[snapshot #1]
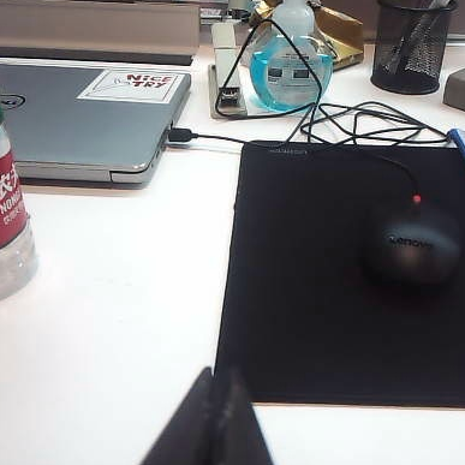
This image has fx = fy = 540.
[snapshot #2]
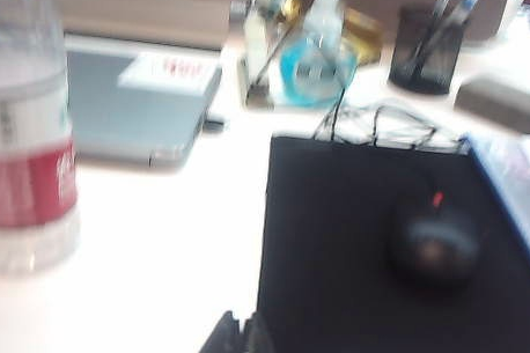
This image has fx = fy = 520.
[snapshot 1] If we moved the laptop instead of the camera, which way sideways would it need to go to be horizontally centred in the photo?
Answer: right
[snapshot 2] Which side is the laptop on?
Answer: left
